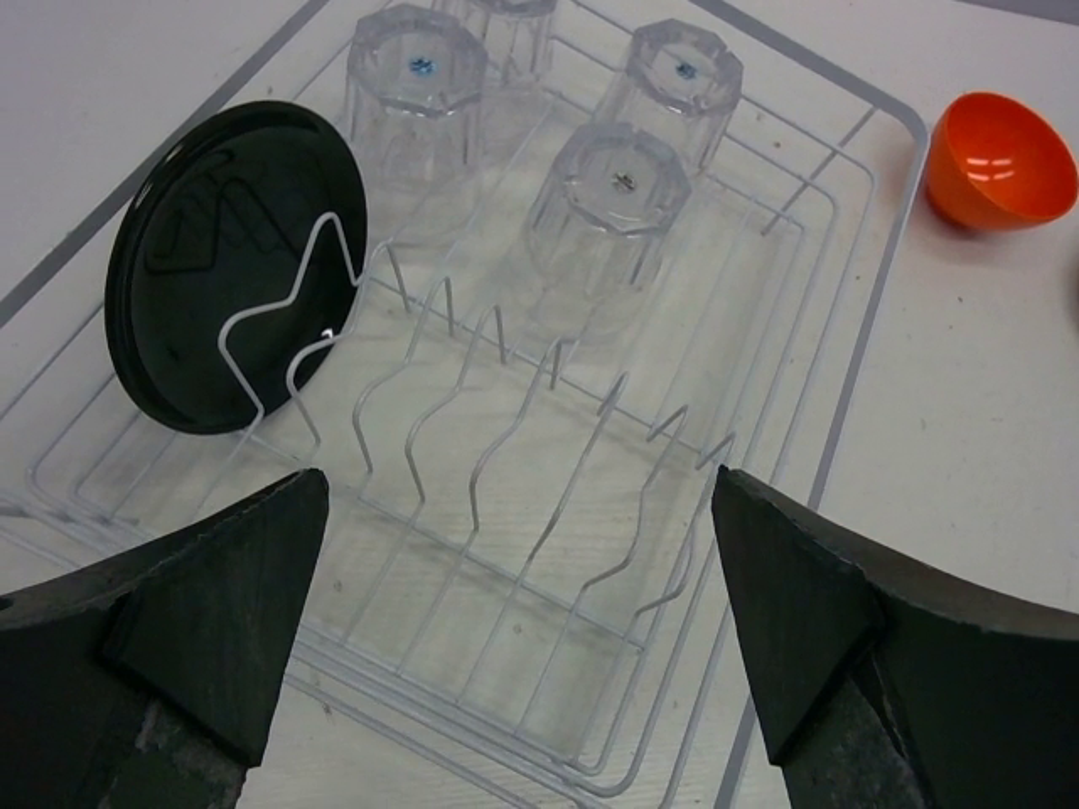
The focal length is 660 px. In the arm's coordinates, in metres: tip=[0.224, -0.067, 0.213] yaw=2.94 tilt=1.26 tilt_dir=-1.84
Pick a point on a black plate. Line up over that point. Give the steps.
Black plate: pixel (214, 228)
Spot straight below the gripper: (443, 615)
Error right in the picture ≈ -0.108 m
Error up in the picture ≈ 0.135 m
Picture right, in the arm's axes = (cos(yaw), sin(yaw)) = (cos(2.94), sin(2.94)) = (-0.980, 0.200)
Picture up, in the arm's axes = (-sin(yaw), cos(yaw)) = (-0.200, -0.980)
Move = error right · picture right + error up · picture up = -0.108 · (-0.980, 0.200) + 0.135 · (-0.200, -0.980) = (0.079, -0.154) m
Goal = tip + move = (0.224, -0.067) + (0.079, -0.154) = (0.303, -0.221) m
Length of the move = √(0.079² + (-0.154)²) = 0.173 m
Lined up to begin with (within 0.02 m)? 0.173 ≥ 0.02, so no
